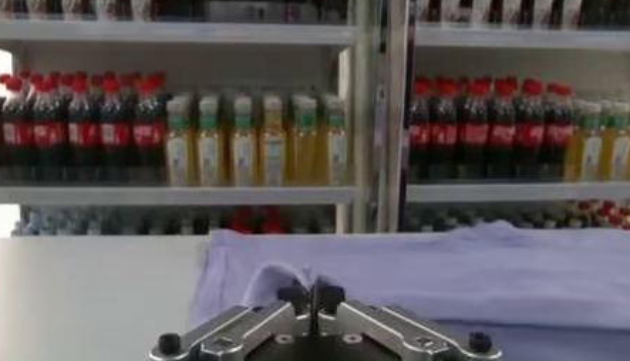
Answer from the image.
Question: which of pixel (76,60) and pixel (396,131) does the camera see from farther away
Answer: pixel (76,60)

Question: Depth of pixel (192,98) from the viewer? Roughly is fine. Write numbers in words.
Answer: one hundred ten centimetres

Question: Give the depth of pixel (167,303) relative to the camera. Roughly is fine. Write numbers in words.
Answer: thirty-eight centimetres

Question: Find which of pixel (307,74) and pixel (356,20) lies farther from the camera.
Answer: pixel (307,74)

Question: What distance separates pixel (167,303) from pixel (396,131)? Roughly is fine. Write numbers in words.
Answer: sixty-nine centimetres

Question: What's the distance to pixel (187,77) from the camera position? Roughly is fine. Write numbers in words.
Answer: one hundred thirty-two centimetres

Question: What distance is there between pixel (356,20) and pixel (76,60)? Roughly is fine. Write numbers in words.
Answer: seventy-nine centimetres

